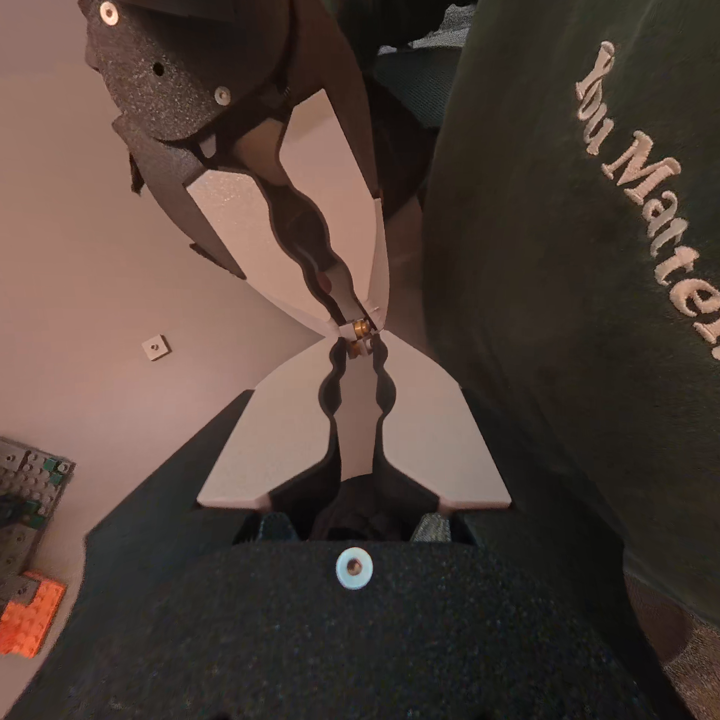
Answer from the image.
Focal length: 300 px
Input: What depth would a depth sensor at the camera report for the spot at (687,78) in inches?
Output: 3.7
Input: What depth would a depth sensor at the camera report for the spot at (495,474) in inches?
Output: 2.7
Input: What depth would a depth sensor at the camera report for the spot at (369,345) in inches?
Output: 5.5
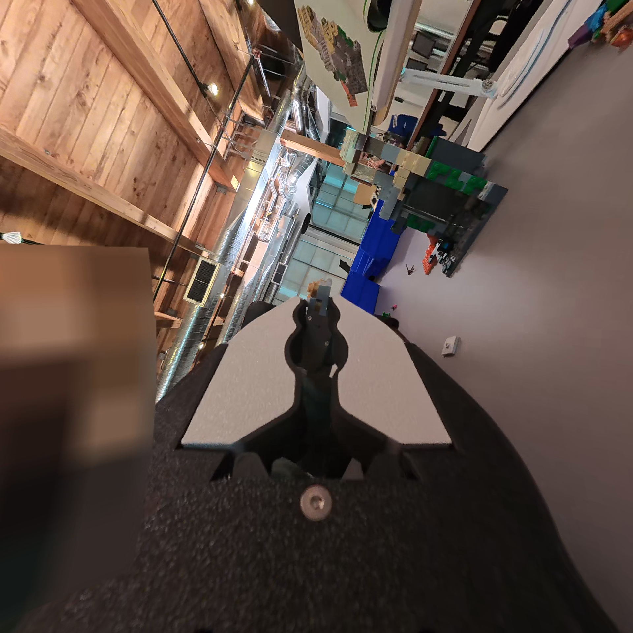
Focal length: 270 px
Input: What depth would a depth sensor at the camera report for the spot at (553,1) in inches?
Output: 12.6
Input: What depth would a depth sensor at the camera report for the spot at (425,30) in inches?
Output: 149.7
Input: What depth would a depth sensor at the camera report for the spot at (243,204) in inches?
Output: 160.6
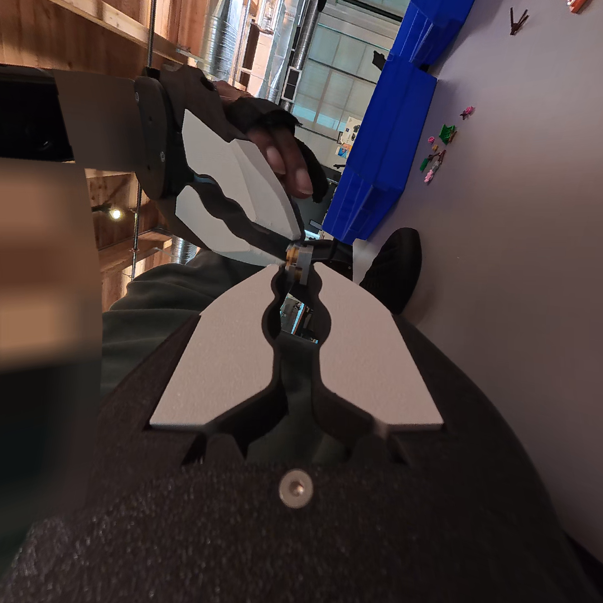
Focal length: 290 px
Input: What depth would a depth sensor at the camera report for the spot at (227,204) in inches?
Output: 6.6
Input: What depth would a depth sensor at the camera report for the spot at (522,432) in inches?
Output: 4.5
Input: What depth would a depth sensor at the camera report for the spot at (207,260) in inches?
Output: 16.9
